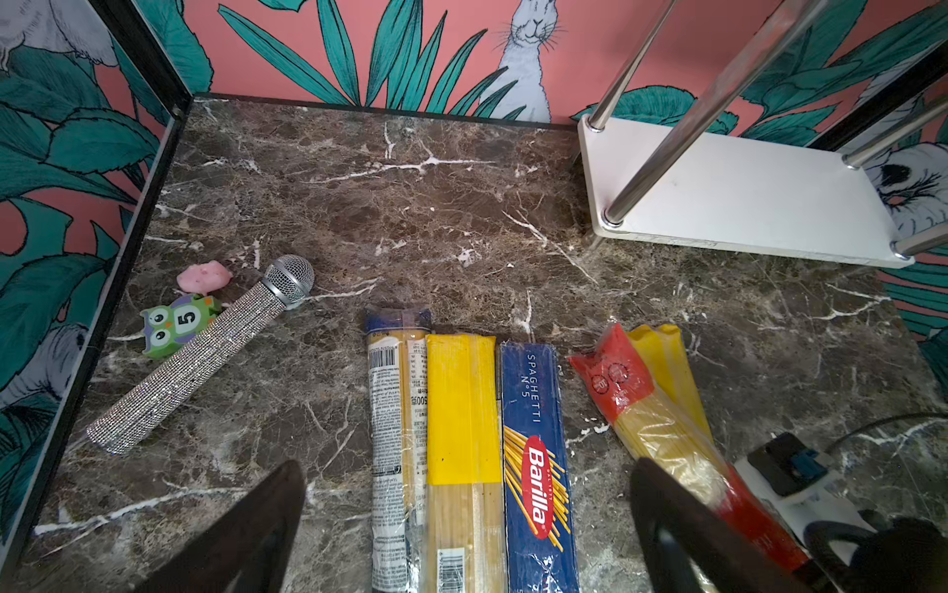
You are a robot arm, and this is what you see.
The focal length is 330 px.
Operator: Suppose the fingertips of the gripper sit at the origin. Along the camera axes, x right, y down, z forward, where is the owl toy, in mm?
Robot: (-309, -15, 262)
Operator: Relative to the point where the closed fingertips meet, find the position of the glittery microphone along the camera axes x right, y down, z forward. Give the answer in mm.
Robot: (-195, -50, 269)
